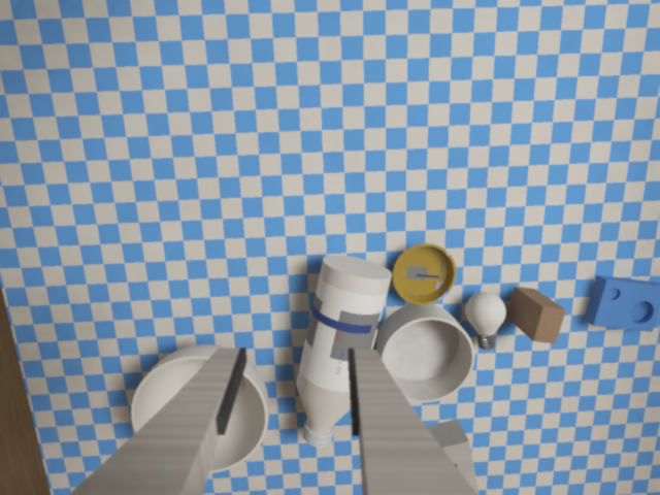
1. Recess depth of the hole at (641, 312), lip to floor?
0.3in
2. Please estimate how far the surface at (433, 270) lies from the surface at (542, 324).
4.2in
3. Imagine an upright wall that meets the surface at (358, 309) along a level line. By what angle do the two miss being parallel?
83°
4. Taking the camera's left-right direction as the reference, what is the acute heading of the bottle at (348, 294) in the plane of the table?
78°
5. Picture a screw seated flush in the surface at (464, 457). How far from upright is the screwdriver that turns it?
0°
